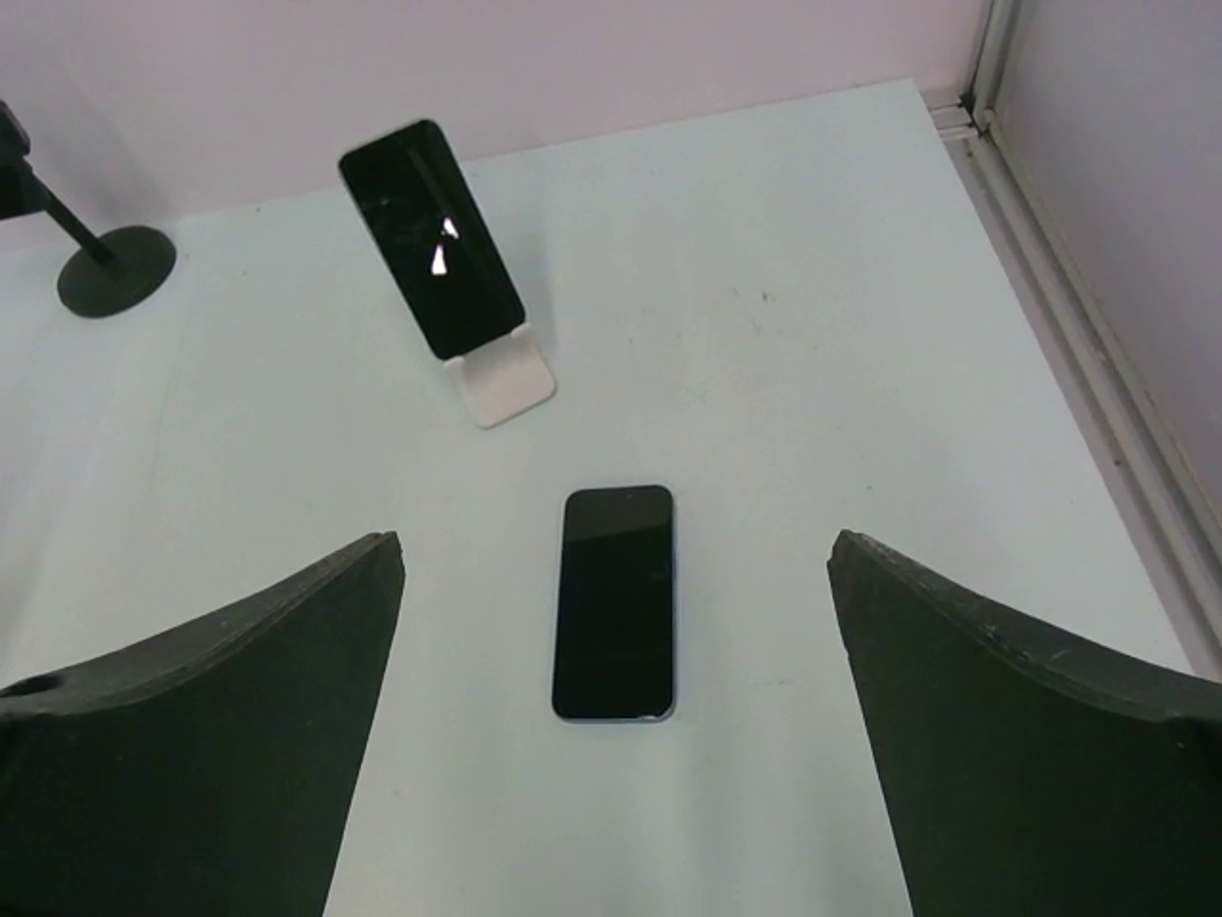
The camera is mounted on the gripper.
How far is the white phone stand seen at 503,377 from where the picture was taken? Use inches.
~21.7 inches.

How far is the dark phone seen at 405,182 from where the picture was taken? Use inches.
~18.4 inches.

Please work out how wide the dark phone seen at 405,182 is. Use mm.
~68 millimetres.

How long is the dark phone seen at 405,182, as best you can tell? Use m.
~0.141 metres.

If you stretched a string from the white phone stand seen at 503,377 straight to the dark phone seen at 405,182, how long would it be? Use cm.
~14.9 centimetres.

